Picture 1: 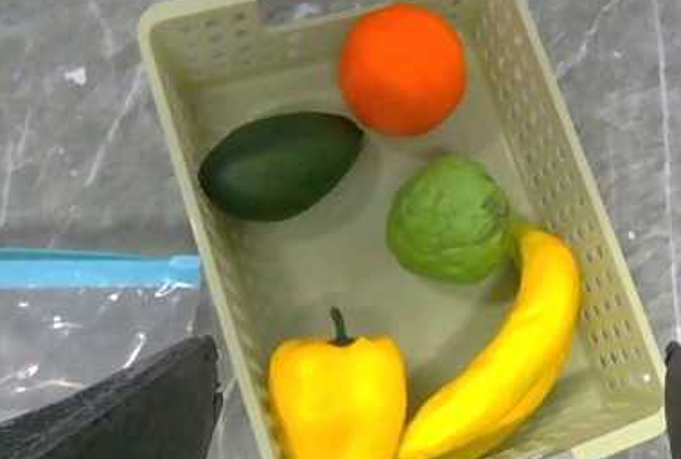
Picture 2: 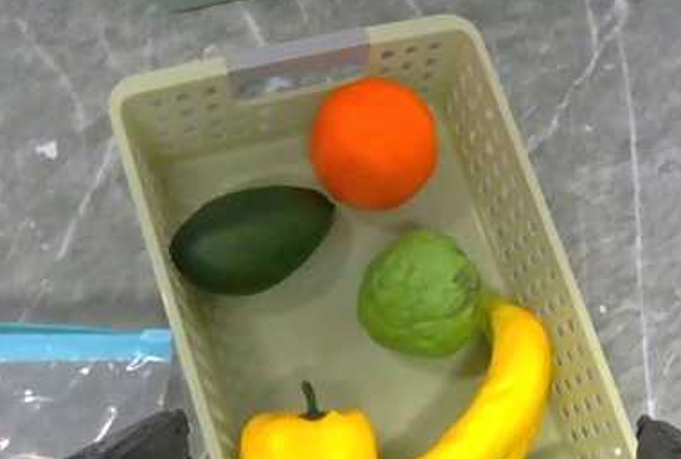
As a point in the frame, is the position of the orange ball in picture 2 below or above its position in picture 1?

below

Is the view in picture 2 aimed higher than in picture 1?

yes

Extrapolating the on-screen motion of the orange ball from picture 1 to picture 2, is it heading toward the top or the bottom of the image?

the bottom

